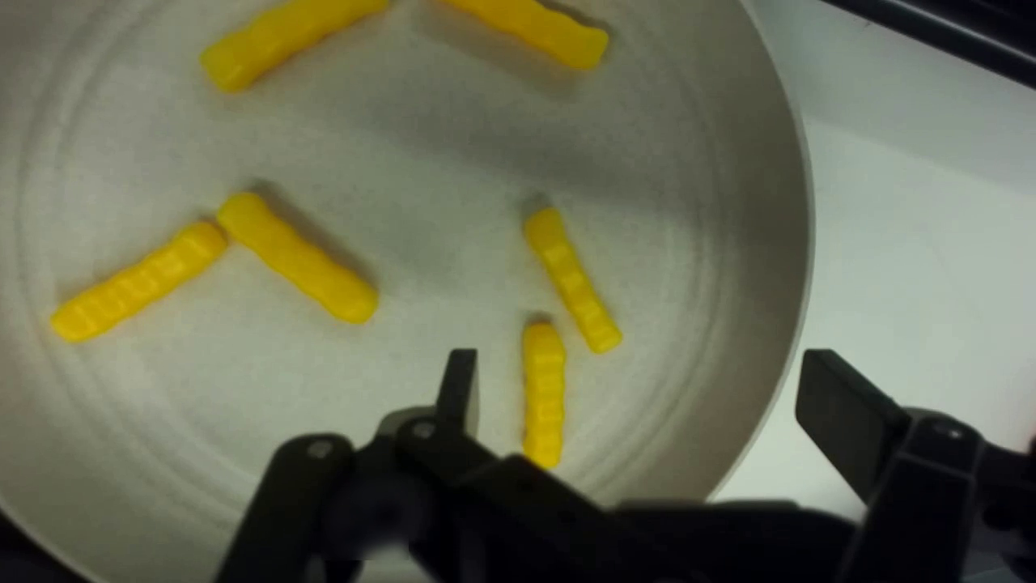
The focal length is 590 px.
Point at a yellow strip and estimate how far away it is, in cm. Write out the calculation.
Pixel: (113, 300)
Opposite edges: (58, 334), (220, 233)
Span in the image = √((220 − 58)² + (334 − 233)²) = 191 px
Physical span ≈ 5.3 cm
Distance = focal length × physical span ÷ span in the image = 590 × 5.3 ÷ 191 = 16.4 cm
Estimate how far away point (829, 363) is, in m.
0.14
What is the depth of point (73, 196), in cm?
17.0
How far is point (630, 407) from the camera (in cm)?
22.2
